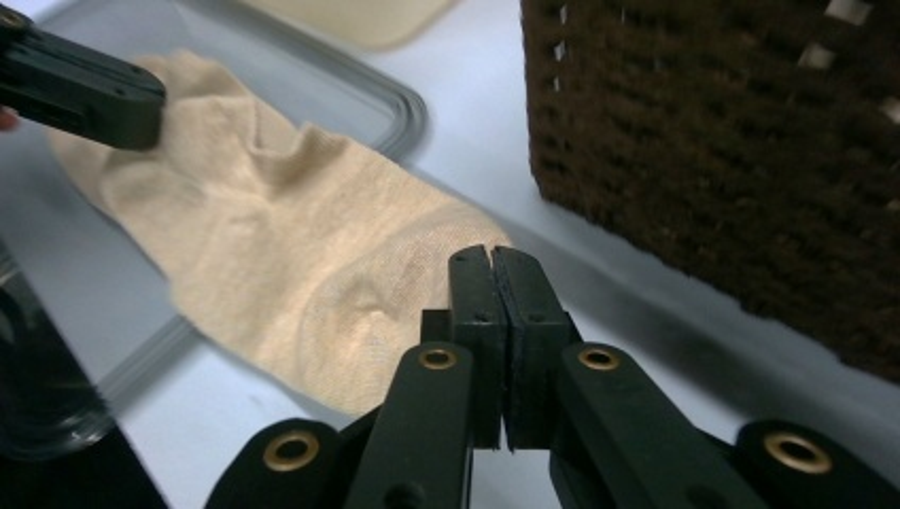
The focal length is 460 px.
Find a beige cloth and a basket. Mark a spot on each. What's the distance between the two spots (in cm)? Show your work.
Beige cloth: pixel (298, 238), depth ~ 14.7 cm
Basket: pixel (714, 104), depth ~ 10.4 cm
Offset in the image plane ~ 11.2 cm
Depth offset = 14.7 - 10.4 = 4.3 cm
Straight-line distance = sqrt(offset in the image plane**2 + depth offset**2) = sqrt(11.2**2 + 4.3**2) = 12.0 cm
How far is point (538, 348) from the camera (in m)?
0.07
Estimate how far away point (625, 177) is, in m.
0.14
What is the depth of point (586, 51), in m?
0.12
